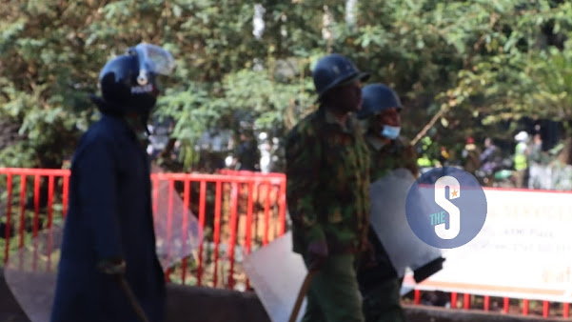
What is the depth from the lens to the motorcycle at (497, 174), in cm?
1775.2
